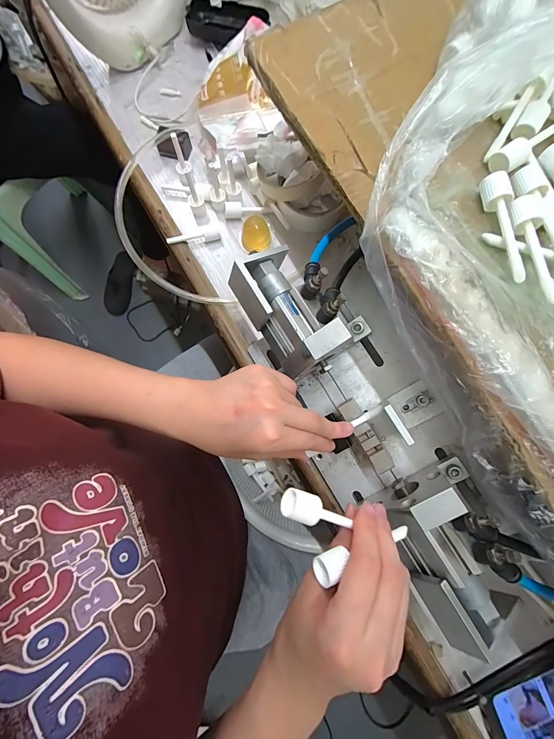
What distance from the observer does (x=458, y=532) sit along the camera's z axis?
0.245 meters

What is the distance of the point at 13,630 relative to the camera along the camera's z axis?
15.2cm

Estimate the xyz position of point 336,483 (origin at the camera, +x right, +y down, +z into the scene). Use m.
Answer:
(0.062, 0.118, 0.328)

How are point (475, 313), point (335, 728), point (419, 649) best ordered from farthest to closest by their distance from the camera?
point (335, 728), point (419, 649), point (475, 313)

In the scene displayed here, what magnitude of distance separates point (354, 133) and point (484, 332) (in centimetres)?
18.9

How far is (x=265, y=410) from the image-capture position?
8.95 inches

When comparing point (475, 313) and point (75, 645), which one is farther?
point (475, 313)

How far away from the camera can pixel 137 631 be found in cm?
18.7

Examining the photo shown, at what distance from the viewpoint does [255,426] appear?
228 mm

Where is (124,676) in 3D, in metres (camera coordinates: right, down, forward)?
(-0.082, 0.165, 0.171)

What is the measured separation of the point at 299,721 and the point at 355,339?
0.289 m

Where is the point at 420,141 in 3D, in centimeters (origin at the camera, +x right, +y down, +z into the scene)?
(10.5, -16.6, 23.1)

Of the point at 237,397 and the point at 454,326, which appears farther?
the point at 237,397

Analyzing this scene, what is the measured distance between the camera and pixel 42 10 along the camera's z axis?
0.456 meters

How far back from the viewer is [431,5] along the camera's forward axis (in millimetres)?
286

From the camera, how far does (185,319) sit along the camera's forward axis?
3.724ft

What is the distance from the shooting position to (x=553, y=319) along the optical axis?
22.2 cm

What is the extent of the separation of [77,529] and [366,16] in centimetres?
46.5

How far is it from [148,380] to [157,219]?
0.239 metres

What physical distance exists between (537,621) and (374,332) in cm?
34.2

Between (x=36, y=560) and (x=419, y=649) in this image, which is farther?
(x=419, y=649)

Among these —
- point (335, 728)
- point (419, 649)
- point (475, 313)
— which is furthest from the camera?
point (335, 728)

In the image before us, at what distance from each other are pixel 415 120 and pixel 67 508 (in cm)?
33.5
